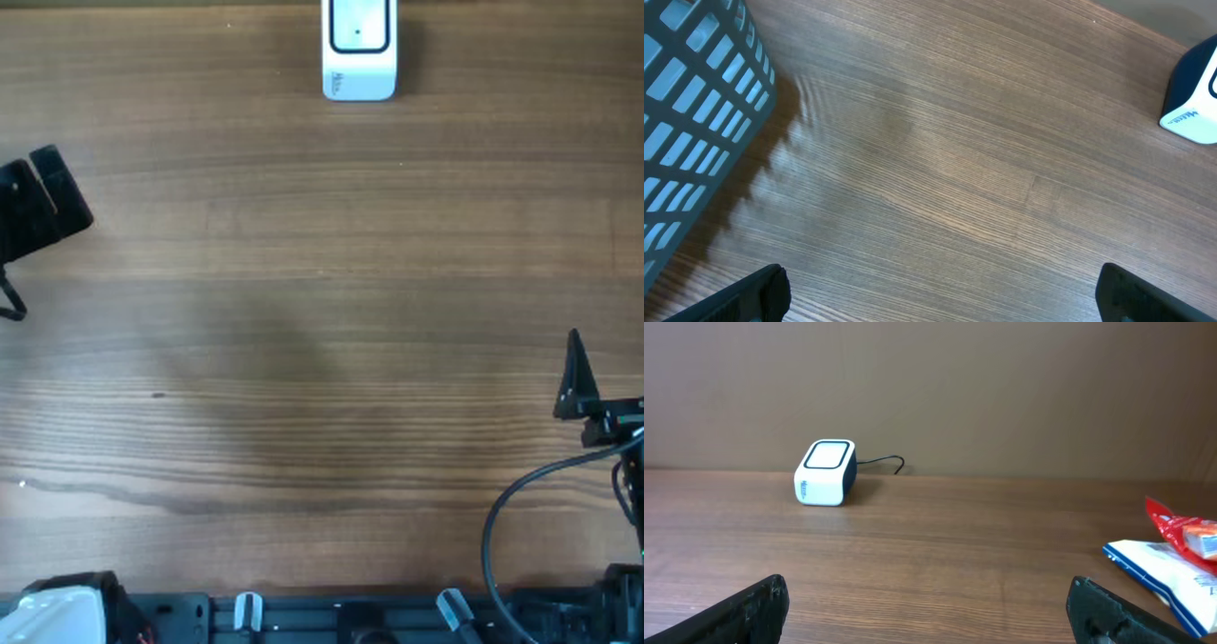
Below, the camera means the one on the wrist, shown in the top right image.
the white barcode scanner at [1209, 89] lateral offset relative to the gripper	right by 13 inches
the white barcode scanner at [1209, 89] depth along approach from the fingertips	12 inches
